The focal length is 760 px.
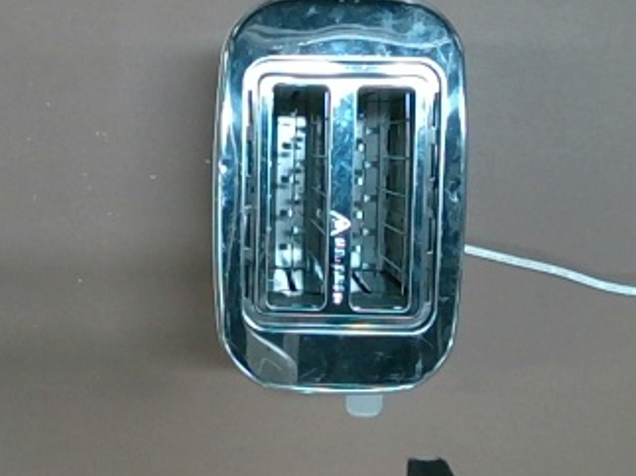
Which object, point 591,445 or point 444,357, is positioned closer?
point 444,357

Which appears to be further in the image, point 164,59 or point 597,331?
point 597,331

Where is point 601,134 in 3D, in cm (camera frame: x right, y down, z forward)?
(23.5, -8.7, 66.1)

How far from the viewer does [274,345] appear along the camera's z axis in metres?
0.473

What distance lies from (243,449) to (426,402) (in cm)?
16.3

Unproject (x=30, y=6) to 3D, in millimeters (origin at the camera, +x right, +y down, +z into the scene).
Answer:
(-243, -196, 613)

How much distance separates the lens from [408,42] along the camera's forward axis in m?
0.460

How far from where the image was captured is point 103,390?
65.5 cm

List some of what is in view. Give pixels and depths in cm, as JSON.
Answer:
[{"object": "toaster", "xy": [341, 225], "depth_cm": 47.0}]

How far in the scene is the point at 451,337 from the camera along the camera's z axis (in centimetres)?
48.5

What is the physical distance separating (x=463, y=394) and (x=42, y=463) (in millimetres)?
372

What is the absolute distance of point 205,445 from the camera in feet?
2.190

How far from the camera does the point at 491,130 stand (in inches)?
25.75

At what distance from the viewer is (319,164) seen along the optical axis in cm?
48.5

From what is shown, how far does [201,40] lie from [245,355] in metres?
0.288

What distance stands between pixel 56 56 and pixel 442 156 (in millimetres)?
347

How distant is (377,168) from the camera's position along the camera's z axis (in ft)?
1.754

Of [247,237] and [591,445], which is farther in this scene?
[591,445]
